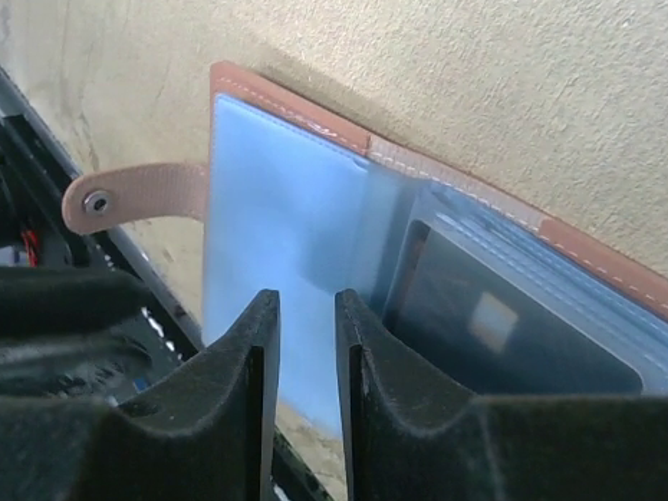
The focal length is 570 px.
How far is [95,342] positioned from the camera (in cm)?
12.2

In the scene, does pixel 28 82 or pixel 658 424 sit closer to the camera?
pixel 658 424

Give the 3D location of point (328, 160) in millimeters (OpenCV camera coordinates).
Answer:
(-2, -22, 139)

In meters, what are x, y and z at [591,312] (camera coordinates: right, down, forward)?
(0.044, 0.011, 0.099)

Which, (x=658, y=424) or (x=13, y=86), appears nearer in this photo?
(x=658, y=424)

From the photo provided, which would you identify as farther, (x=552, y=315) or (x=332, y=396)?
(x=332, y=396)

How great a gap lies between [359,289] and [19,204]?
0.993ft

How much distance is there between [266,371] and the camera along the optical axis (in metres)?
0.105

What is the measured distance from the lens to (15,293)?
0.125 metres

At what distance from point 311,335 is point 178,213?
0.069 meters

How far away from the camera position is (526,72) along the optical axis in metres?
0.107

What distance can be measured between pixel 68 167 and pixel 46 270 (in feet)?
0.694

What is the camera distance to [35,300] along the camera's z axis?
127mm

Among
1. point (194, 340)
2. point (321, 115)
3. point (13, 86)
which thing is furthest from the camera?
point (13, 86)

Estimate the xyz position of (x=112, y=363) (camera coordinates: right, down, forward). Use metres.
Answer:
(-0.050, 0.025, 0.124)

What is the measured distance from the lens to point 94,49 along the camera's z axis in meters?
0.242

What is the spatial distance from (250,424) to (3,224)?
34.7 centimetres

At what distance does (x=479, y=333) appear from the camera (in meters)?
0.115

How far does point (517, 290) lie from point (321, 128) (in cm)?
6.4

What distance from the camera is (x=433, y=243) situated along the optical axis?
117 millimetres

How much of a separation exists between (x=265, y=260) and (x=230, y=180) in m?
0.026

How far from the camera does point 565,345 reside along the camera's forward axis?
0.102 meters

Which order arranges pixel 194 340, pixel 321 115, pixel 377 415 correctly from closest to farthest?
pixel 377 415 < pixel 321 115 < pixel 194 340
